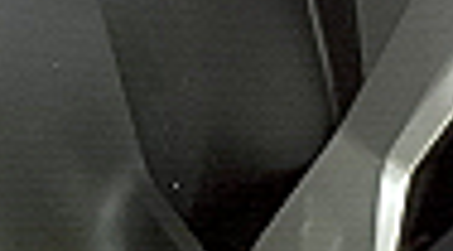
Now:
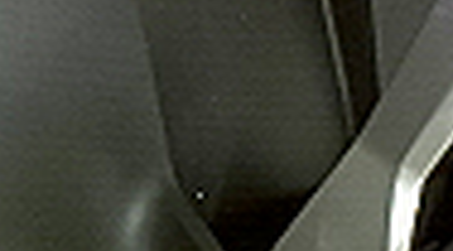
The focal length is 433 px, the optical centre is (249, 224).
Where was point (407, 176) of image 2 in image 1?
[394, 168]
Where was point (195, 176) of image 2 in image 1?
[169, 165]
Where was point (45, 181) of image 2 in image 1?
[4, 181]
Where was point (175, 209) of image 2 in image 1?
[149, 206]
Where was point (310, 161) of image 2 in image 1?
[291, 141]
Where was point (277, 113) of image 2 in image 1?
[255, 91]
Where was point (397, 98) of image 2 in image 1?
[383, 84]
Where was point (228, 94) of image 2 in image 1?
[202, 73]
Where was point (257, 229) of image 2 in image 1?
[239, 215]
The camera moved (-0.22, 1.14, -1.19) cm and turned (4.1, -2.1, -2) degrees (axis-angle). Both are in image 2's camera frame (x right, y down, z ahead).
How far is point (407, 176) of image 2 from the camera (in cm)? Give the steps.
Match in image 1: (394, 168)
Lens distortion: small
With the camera's turn undone = (394, 168) rotated by (-4.1, 2.1, 2) degrees = (412, 204)
Parallax in y = 204 − 176 = 28 px
Pixels from centre = 204 − 224 = -20 px
Depth = (focal length × move down − pixels from centre × move ahead) / parallax = (433 × 1.14 − (-20) × (-1.19)) / 28 = (493.62 − 23.8) / 28 = 469.82 / 28 = 16.8 cm
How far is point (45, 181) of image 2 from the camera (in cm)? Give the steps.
Match in image 1: (4, 181)
Lens distortion: small
With the camera's turn undone = (4, 181) rotated by (-4.1, 2.1, 2) degrees = (27, 205)
Parallax in y = 205 − 181 = 24 px
Pixels from centre = 205 − 224 = -19 px
Depth = (focal length × move down − pixels from centre × move ahead) / parallax = (433 × 1.14 − (-19) × (-1.19)) / 24 = (493.62 − 22.61) / 24 = 471.01 / 24 = 19.6 cm
